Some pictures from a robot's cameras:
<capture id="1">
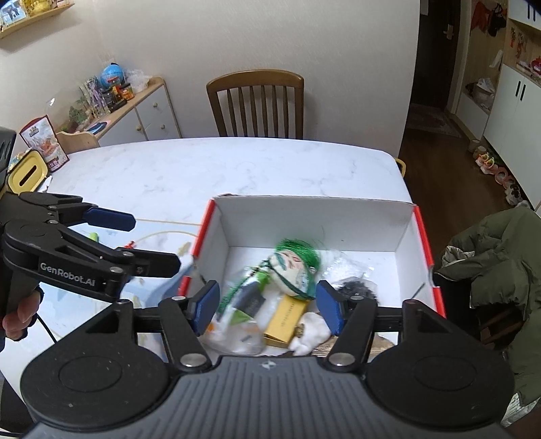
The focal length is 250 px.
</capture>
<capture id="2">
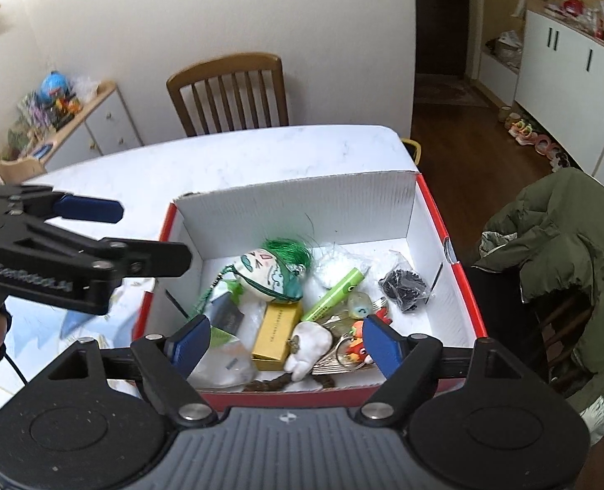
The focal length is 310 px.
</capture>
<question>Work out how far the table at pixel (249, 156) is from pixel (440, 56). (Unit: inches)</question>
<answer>Around 108.4 inches.</answer>
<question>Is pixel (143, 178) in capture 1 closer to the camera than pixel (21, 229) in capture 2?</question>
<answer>No.</answer>
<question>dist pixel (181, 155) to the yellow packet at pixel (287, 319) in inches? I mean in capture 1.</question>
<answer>Around 19.9 inches.</answer>
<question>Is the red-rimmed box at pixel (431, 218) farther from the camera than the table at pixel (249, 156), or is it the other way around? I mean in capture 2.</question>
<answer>The table.</answer>
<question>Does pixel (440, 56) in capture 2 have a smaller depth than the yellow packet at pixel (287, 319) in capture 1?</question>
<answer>No.</answer>
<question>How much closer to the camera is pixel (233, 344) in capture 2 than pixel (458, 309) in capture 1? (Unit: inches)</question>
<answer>10.3 inches.</answer>
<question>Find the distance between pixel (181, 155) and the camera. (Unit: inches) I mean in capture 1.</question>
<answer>Around 24.2 inches.</answer>
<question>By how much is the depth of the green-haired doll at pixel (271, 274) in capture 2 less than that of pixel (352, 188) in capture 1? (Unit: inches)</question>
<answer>7.1 inches.</answer>
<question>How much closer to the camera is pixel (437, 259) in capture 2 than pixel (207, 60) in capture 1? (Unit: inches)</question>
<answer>29.7 inches.</answer>
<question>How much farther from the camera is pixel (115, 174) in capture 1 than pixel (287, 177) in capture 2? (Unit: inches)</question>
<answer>4.3 inches.</answer>
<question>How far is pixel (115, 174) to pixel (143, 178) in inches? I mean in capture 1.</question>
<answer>Around 4.8 inches.</answer>
